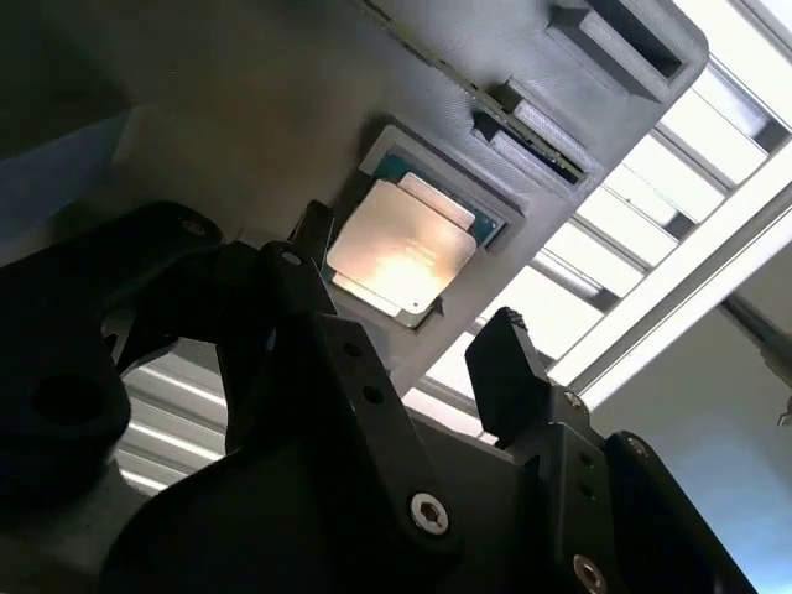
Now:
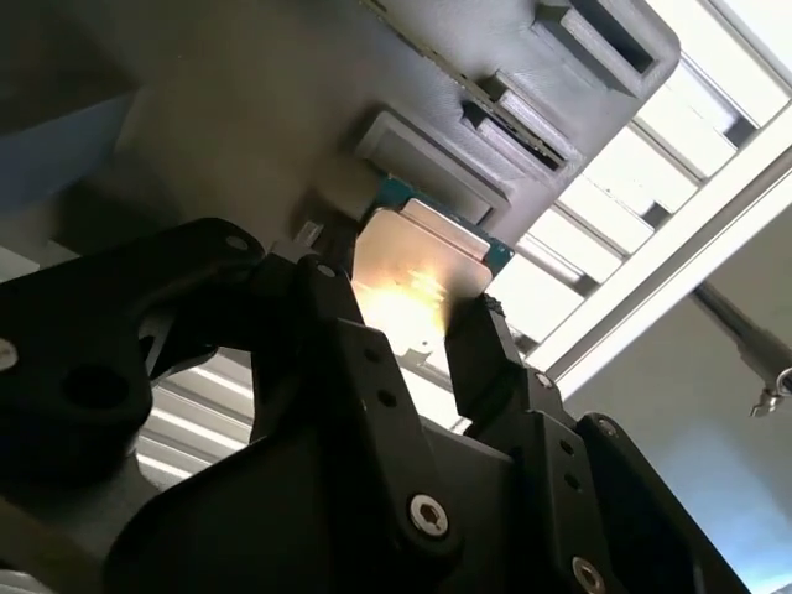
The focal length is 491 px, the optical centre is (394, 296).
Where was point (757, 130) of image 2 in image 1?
[790, 134]
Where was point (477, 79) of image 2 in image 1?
[488, 88]
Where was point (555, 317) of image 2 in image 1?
[573, 333]
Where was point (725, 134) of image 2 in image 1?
[755, 138]
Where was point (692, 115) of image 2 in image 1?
[719, 120]
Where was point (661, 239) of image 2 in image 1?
[686, 251]
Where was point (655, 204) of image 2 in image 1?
[679, 214]
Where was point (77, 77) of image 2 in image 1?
[68, 96]
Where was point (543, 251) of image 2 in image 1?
[561, 266]
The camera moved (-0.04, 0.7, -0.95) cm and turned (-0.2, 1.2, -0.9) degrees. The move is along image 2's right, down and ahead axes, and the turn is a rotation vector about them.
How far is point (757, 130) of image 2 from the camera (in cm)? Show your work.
Same point in image 1: (790, 134)
Lens distortion: small
Corrected for the turn = (790, 134) rotated by (0.2, -1.2, 0.9) degrees = (776, 141)
Parallax in x = 776 - 757 = 19 px
Pixels from centre = 776 - 394 = 382 px
Depth = (focal length * move right - pixels from centre * move ahead) / parallax = (491 * (-0.04) - 382 * (-0.95)) / 19 = (-19.64 - (-362.9)) / 19 = 343.26 / 19 = 18.1 cm
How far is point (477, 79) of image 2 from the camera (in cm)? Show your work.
Same point in image 1: (488, 88)
Lens distortion: small
Corrected for the turn = (488, 88) rotated by (0.2, -1.2, 0.9) degrees = (481, 88)
Parallax in y = 88 - 79 = 9 px, too small to triangulate
Estimated depth ≈ 16.5 cm
